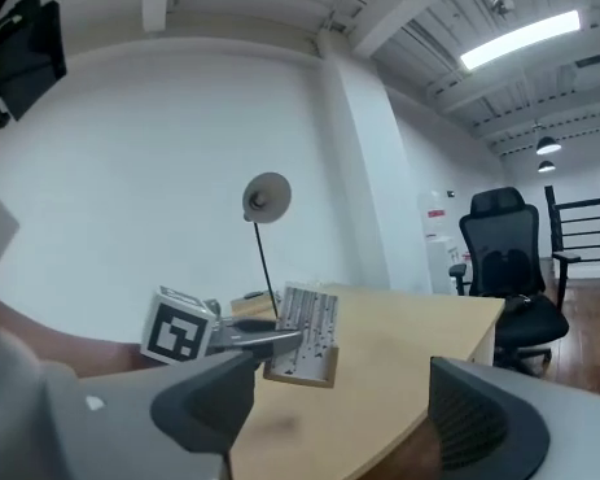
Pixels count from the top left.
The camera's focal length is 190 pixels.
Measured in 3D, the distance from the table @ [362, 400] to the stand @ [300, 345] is 17 centimeters.
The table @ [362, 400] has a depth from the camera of 24 centimeters.
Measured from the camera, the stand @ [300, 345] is 21 centimeters away.
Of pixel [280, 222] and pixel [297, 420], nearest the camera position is pixel [297, 420].
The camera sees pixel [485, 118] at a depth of 237 centimeters.
